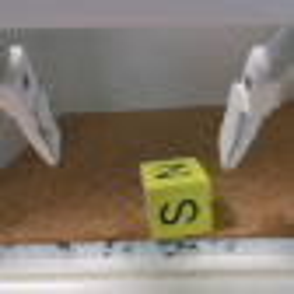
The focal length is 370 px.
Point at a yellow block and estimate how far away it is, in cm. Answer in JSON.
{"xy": [176, 190], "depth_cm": 19.7}
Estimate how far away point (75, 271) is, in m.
0.210
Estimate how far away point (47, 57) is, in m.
0.463
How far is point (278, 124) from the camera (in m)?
0.385
